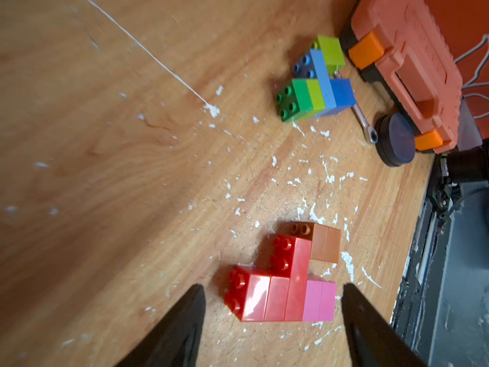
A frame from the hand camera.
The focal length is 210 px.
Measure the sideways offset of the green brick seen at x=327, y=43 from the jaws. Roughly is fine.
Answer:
6 cm to the right, approximately.
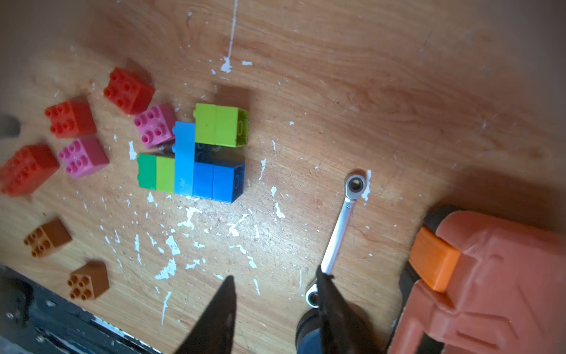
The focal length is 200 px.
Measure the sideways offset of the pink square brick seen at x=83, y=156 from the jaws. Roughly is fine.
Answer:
21 cm to the left, approximately.
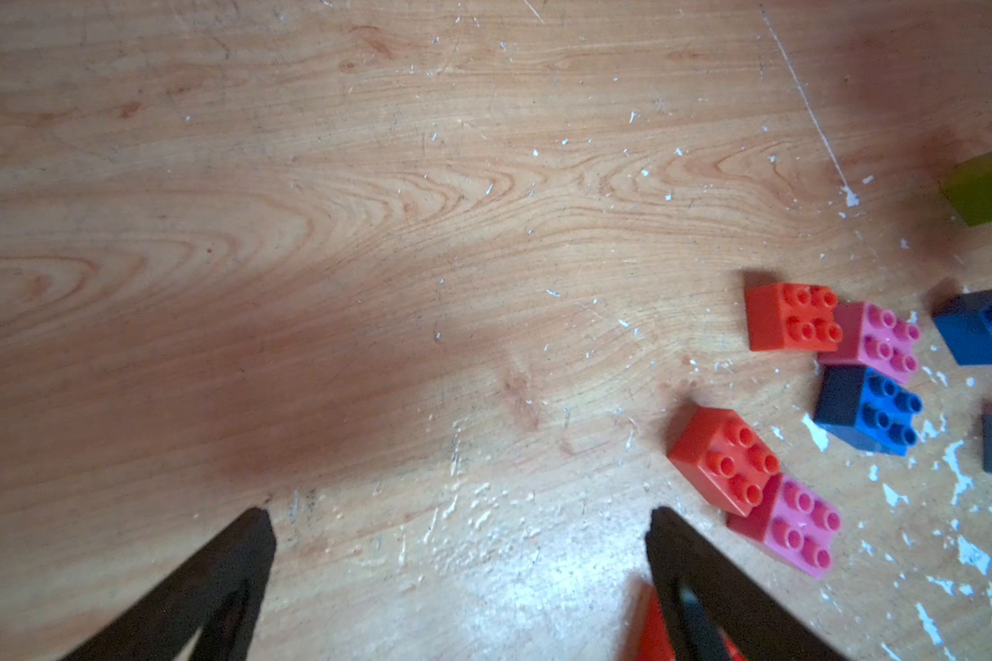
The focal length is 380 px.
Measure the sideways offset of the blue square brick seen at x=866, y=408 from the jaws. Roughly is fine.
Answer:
20 cm to the right, approximately.
